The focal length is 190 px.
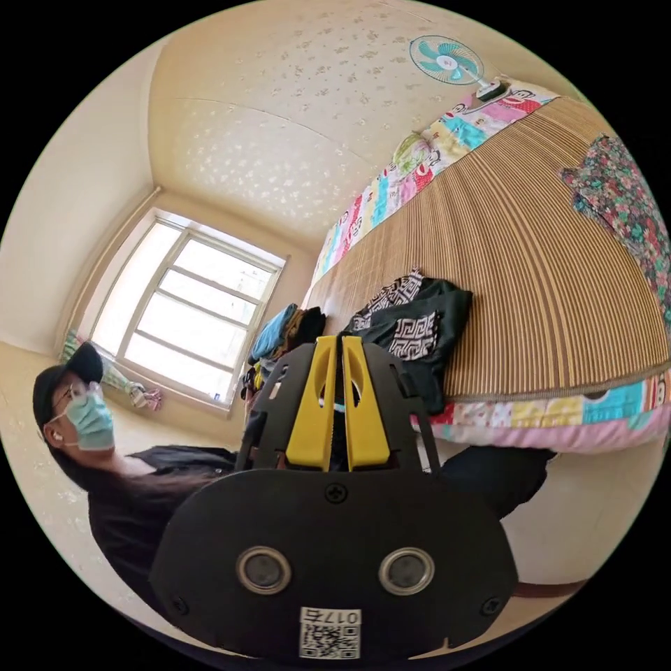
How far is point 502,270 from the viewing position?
0.32 metres

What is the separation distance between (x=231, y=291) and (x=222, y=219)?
1.00 meters

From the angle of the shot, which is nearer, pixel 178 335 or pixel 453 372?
pixel 453 372

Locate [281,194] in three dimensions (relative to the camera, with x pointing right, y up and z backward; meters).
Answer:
(-0.594, 1.578, -1.716)

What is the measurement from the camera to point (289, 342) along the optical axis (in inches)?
43.93

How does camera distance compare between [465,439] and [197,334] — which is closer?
[465,439]

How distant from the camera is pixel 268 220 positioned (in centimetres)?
210.4

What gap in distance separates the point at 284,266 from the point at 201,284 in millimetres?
1096

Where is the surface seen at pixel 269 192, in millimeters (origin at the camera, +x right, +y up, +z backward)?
(-732, 1621, -1702)

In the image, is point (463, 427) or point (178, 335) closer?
point (463, 427)

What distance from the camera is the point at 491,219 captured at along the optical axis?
359mm

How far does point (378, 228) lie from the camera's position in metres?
0.97

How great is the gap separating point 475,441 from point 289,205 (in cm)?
244.7

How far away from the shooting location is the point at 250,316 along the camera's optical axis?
227.0 cm

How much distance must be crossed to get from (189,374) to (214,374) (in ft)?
1.00

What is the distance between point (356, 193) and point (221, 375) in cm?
241.1

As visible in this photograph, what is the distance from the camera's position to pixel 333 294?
1.22 m

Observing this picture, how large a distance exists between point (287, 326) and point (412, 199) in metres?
0.96

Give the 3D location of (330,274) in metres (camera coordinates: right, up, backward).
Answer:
(-0.047, 0.509, -1.436)

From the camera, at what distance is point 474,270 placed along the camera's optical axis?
0.39 meters

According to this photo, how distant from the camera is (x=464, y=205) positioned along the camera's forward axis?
17.79 inches
